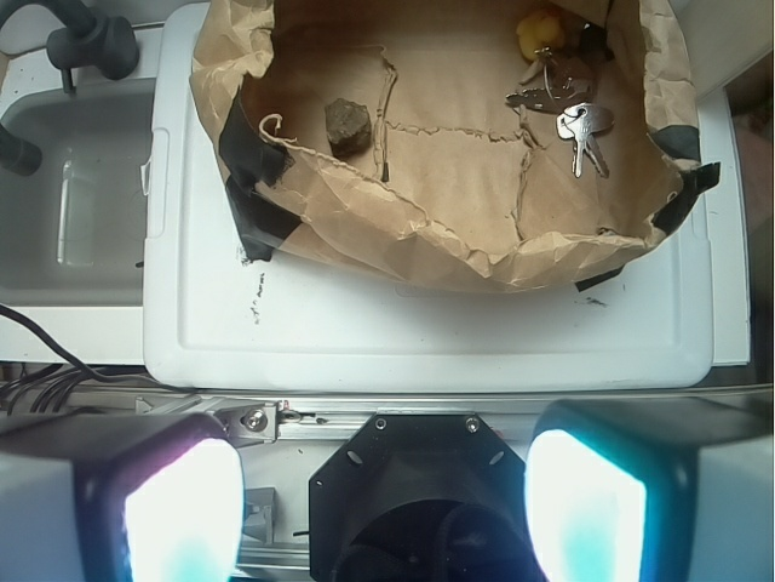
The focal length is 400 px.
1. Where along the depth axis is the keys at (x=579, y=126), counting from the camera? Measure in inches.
Approximately 11.0in.
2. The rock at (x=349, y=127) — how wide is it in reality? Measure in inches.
Approximately 1.2in.
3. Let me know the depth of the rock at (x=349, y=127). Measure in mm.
Approximately 261mm.
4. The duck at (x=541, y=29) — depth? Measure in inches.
Approximately 10.3in.
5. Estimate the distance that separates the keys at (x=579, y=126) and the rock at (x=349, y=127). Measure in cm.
Approximately 16.6cm.
